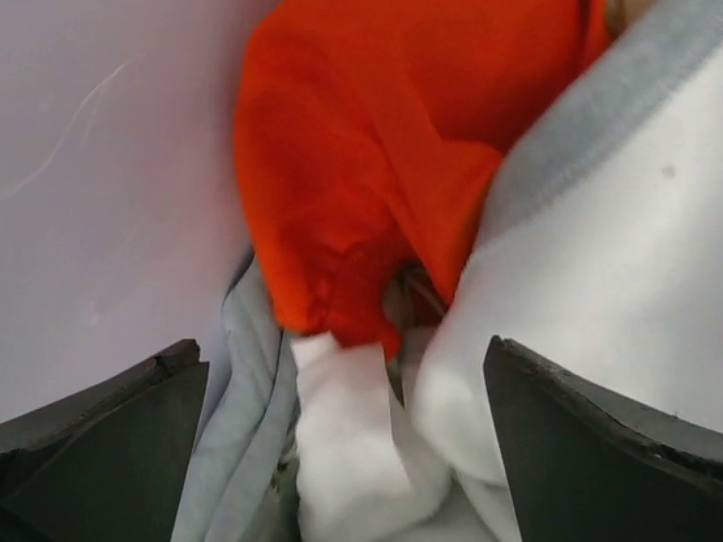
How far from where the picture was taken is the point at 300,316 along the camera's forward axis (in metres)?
0.228

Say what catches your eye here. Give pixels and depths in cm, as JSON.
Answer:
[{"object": "orange-red cloth", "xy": [375, 137], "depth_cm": 18.1}]

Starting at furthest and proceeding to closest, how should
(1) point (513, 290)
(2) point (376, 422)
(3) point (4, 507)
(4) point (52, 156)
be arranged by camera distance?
(2) point (376, 422)
(1) point (513, 290)
(4) point (52, 156)
(3) point (4, 507)

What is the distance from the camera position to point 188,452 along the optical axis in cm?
12.9

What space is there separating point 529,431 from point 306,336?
135 mm

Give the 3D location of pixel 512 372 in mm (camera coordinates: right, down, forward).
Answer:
(37, 25, 126)

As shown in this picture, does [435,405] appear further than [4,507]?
Yes

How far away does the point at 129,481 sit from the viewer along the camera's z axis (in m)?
0.096

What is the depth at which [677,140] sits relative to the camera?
14.9 centimetres

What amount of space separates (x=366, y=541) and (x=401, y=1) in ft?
0.701

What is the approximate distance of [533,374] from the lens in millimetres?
111

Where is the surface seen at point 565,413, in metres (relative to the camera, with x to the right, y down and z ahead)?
(0.038, 0.026, 0.094)

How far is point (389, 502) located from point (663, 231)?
15.2 cm

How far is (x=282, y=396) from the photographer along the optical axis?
241mm

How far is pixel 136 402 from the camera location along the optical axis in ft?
0.325

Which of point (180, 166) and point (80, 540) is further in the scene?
point (180, 166)

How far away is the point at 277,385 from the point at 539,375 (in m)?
0.156

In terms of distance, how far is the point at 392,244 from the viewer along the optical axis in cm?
25.5
